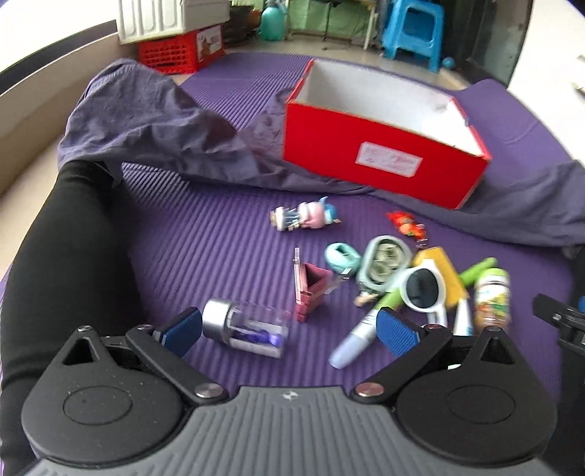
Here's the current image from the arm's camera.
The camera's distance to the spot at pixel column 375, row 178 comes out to 14 in.
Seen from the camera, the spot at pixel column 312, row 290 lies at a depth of 9 in.
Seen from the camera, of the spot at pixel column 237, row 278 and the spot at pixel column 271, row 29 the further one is the spot at pixel column 271, row 29.
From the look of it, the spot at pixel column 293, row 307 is 10 in from the camera.
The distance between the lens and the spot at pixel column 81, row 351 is 3 in.
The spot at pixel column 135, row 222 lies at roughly 12 in from the camera.
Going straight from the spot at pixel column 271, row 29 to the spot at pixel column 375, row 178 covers 54 in.
